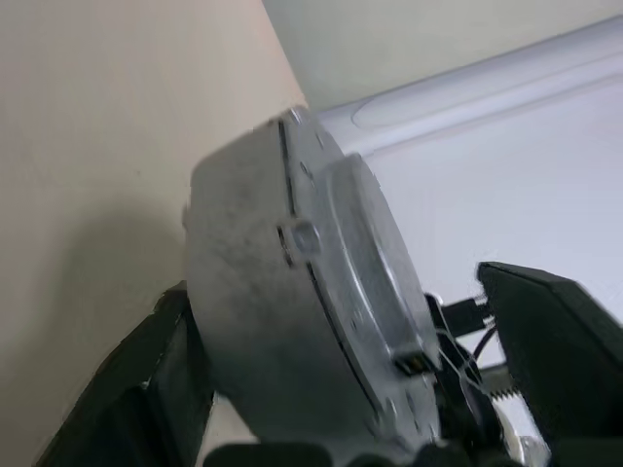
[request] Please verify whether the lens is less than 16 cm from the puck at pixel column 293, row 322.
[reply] yes
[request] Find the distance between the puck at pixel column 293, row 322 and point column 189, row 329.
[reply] approximately 0.023 m
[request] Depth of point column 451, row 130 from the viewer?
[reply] approximately 0.983 m
